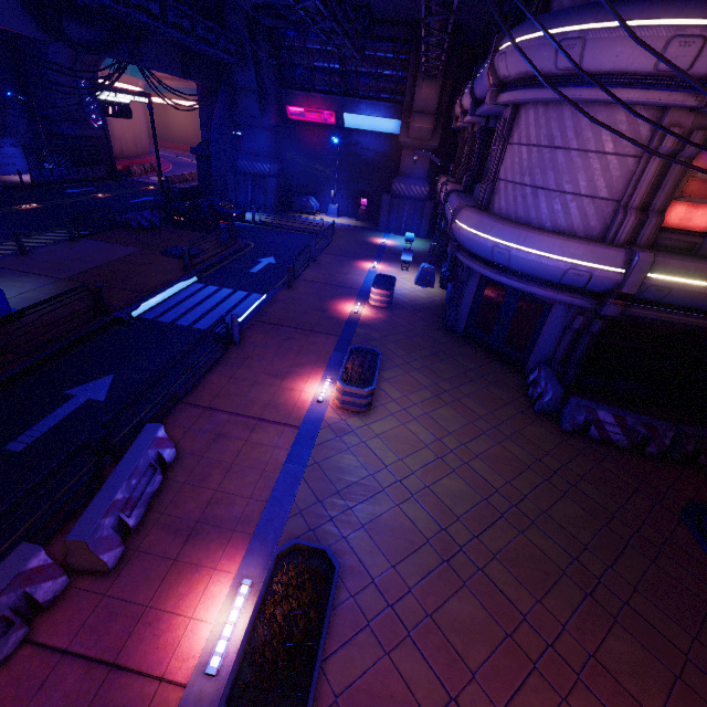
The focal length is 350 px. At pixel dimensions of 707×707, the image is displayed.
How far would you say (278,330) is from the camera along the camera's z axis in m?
12.9

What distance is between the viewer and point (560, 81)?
8.62m

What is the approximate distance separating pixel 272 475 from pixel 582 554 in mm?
6331

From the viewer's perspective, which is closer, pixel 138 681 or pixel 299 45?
pixel 138 681

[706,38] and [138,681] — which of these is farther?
[706,38]

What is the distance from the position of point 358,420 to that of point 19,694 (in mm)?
6977

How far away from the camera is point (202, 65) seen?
25.4 meters

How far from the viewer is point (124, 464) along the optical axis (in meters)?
6.32

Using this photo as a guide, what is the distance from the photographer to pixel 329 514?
22.7ft

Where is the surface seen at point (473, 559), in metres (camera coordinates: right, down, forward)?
(2.20, 3.78, 6.48)

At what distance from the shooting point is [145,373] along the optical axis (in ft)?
33.6

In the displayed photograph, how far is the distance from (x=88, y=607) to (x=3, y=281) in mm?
14460

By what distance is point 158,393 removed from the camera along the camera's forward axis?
9578mm

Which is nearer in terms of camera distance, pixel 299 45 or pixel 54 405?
pixel 54 405

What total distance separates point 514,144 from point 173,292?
44.9 feet

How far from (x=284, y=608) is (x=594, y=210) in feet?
37.1

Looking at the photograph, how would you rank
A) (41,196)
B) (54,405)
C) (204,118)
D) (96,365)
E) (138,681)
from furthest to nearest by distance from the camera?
1. (204,118)
2. (41,196)
3. (96,365)
4. (54,405)
5. (138,681)

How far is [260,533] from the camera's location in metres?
6.43

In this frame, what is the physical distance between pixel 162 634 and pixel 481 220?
12.1 m

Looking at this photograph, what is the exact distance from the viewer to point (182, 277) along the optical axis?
52.6ft

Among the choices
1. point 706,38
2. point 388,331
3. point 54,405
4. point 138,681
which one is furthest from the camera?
point 388,331

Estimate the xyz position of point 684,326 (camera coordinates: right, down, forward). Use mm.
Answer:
(9783, -800, 10453)

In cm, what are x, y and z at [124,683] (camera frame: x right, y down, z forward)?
(-296, 426, 457)
